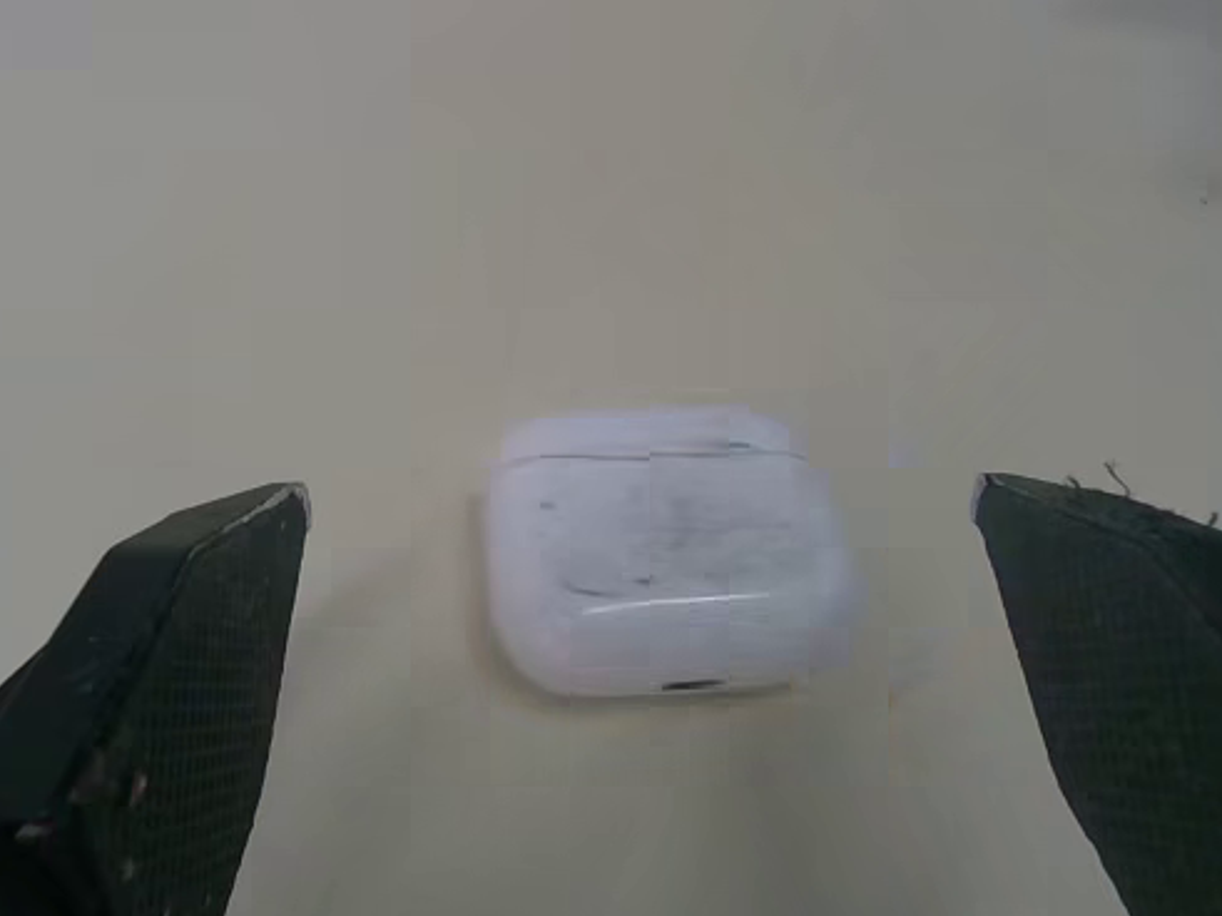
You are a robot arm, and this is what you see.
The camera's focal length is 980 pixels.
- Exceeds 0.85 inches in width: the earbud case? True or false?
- True.
